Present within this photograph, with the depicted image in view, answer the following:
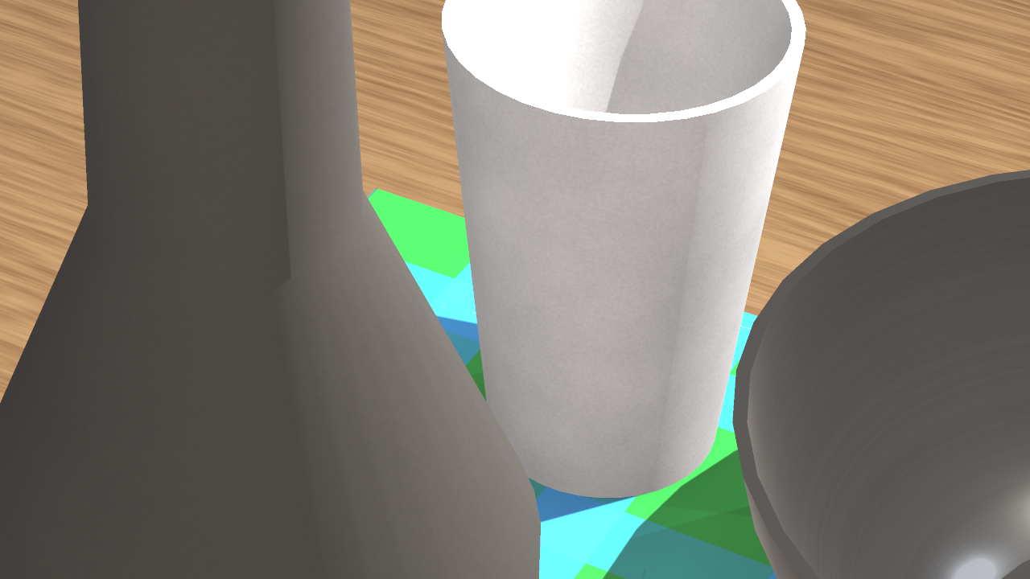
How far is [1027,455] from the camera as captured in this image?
0.615 m

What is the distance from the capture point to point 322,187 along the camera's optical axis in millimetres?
293

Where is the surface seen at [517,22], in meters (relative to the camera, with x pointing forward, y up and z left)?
(0.604, 0.061, -0.001)

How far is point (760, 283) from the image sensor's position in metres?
1.807

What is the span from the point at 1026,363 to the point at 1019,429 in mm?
15

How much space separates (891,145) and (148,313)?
1.682 metres

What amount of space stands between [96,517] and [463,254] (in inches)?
15.51

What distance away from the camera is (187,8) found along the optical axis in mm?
274

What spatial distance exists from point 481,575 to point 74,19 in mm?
1790

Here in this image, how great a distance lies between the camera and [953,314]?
612 mm

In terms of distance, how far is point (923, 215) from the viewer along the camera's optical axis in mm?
600

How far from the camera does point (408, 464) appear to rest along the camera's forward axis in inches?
12.20

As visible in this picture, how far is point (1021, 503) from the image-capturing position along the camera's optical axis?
611 millimetres

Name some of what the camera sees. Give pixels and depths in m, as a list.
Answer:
- cup [615, 218]: 0.560 m

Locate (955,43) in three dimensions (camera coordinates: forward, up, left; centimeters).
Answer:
(205.8, 19.3, -34.5)

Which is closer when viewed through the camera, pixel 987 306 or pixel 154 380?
pixel 154 380

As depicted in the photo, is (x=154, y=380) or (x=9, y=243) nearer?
(x=154, y=380)

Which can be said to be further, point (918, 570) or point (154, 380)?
point (918, 570)
